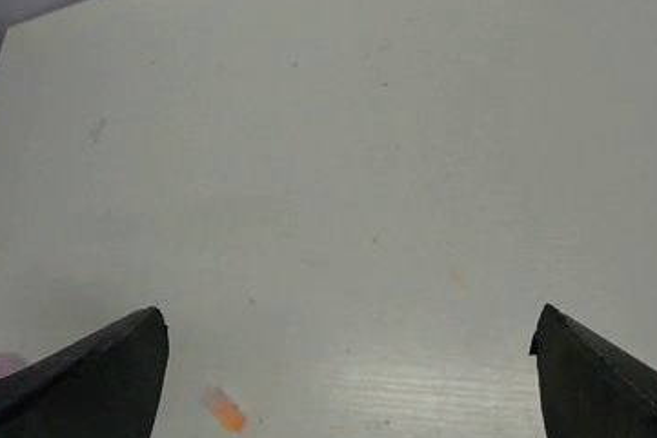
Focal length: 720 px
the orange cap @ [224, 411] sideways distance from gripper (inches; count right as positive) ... -3.9
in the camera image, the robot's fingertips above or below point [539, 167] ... below
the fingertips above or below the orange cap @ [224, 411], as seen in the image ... above
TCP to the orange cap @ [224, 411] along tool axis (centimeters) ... 14.6
